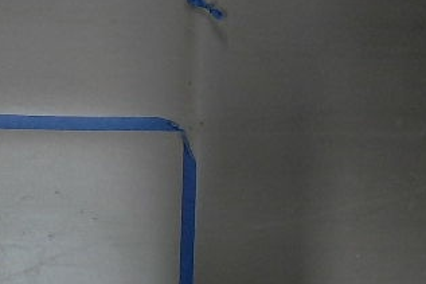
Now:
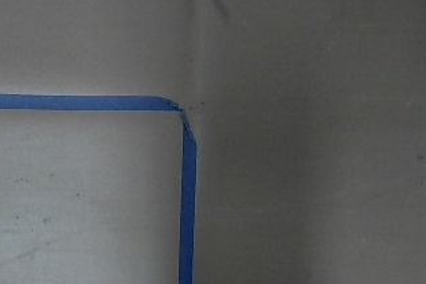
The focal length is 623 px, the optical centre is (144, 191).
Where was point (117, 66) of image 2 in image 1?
[120, 88]
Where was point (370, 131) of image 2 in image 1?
[362, 150]
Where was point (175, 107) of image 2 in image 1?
[175, 127]
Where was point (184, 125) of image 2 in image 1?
[185, 145]
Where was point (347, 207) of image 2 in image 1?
[341, 224]
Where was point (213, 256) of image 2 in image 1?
[212, 270]
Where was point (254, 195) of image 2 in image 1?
[252, 212]
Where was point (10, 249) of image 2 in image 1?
[16, 264]
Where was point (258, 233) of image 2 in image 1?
[256, 248]
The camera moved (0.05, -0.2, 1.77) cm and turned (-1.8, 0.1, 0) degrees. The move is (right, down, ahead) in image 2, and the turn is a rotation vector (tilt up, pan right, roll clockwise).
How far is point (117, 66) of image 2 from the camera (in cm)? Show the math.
Match in image 1: (120, 88)
Lens distortion: small
Corrected for the turn = (120, 88) rotated by (1.8, -0.1, 0) degrees = (119, 68)
Shift in x = 119 - 117 = 2 px, too small to triangulate
Estimated depth ~ 42.7 cm
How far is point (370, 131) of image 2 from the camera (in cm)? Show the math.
Match in image 1: (362, 150)
Lens distortion: small
Corrected for the turn = (362, 150) rotated by (1.8, -0.1, 0) degrees = (361, 130)
Shift in x = 361 - 370 = -9 px, too small to triangulate
Estimated depth ~ 43.1 cm
